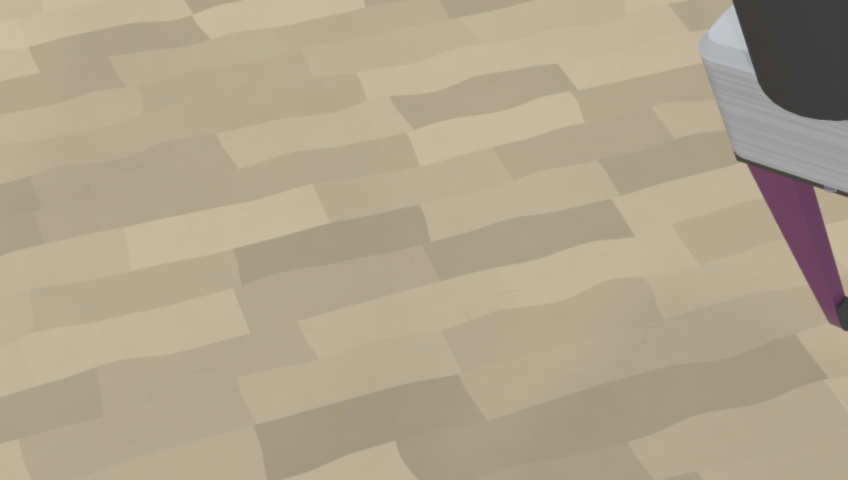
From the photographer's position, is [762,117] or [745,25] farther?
[762,117]

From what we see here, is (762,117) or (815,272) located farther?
(815,272)

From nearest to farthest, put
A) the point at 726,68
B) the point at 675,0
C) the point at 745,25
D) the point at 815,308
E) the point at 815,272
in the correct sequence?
1. the point at 745,25
2. the point at 726,68
3. the point at 815,272
4. the point at 815,308
5. the point at 675,0

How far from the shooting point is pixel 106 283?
80.0cm

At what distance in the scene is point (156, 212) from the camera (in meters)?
0.842

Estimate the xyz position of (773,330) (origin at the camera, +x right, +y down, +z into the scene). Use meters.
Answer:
(0.181, 0.047, 0.775)

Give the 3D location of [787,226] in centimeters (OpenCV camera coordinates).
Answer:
(14.1, -0.5, 58.1)

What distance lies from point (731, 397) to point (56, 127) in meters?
0.430

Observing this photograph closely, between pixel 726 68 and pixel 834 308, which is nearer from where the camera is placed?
pixel 726 68

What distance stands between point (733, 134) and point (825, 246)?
7.7 centimetres

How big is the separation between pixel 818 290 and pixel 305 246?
0.314 meters

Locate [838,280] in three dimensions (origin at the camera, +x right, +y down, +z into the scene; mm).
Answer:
(166, 16, 598)

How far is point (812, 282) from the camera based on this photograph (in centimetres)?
60.0

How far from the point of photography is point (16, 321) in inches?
30.69

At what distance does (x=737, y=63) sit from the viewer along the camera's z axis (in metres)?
0.504

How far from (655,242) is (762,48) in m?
0.374

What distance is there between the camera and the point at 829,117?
45.9 centimetres

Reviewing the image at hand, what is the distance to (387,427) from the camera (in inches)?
28.62

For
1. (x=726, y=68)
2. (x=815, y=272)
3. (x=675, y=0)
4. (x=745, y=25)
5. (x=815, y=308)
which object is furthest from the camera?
(x=675, y=0)

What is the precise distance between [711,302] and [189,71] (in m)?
0.362

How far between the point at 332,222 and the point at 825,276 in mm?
324

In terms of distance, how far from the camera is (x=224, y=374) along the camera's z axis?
2.468 feet

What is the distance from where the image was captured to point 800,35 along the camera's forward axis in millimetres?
439
